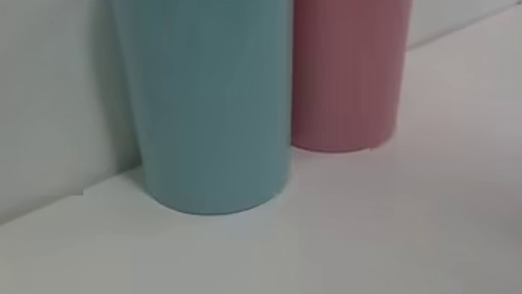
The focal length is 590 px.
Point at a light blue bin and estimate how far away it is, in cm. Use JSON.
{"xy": [205, 44], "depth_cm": 46.4}
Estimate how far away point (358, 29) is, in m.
0.566
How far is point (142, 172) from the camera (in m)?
0.639
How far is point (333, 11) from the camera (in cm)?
55.4
